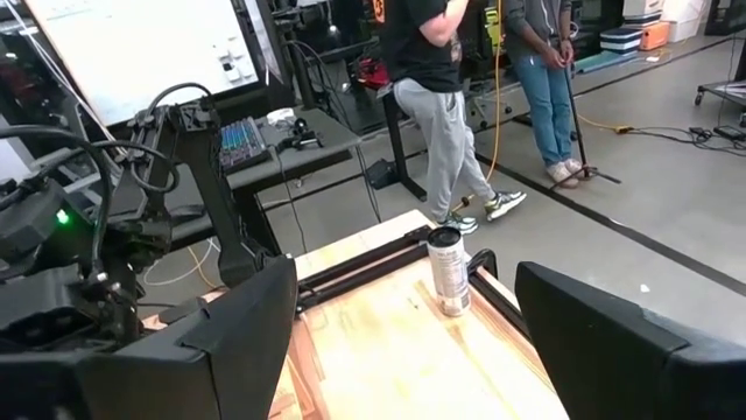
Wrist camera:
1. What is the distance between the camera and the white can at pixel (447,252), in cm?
~58.3 cm
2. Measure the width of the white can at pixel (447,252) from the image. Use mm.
~54 mm
